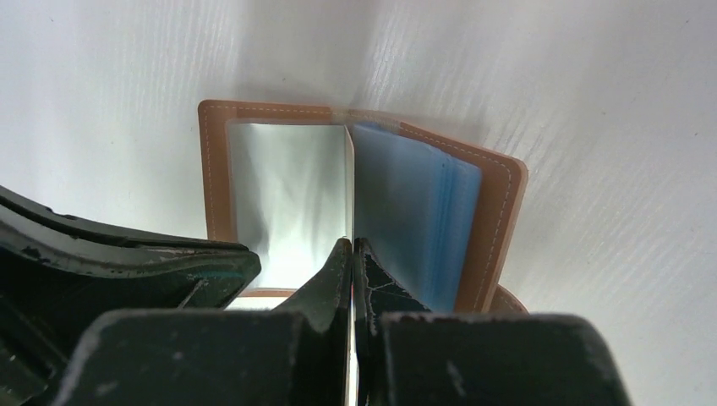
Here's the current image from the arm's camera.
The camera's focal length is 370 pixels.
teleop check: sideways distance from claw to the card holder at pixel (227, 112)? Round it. 6 cm to the left.
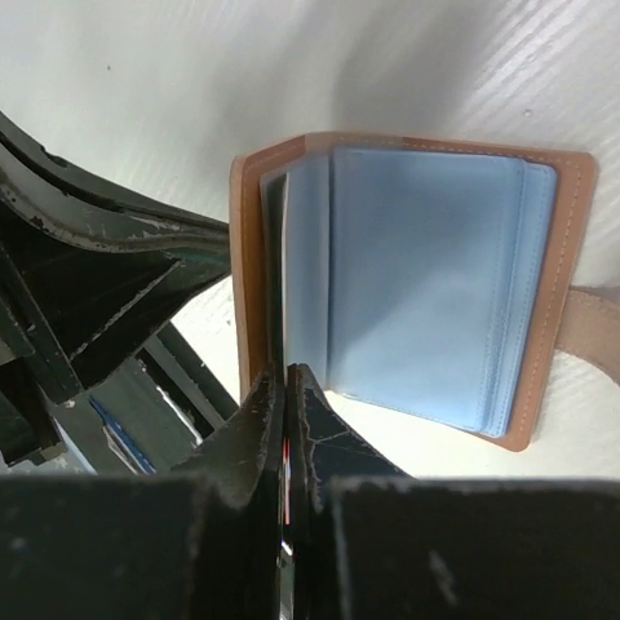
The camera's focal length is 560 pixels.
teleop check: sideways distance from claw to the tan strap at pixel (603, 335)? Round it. 10 cm to the right.
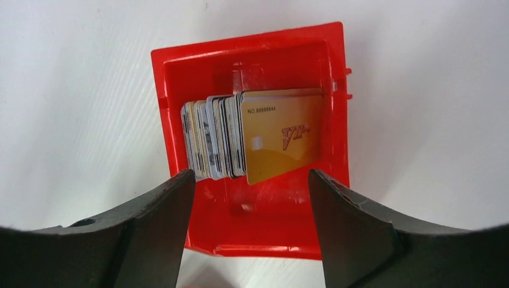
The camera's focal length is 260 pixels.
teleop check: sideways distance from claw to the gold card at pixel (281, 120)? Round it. 2 cm to the right.
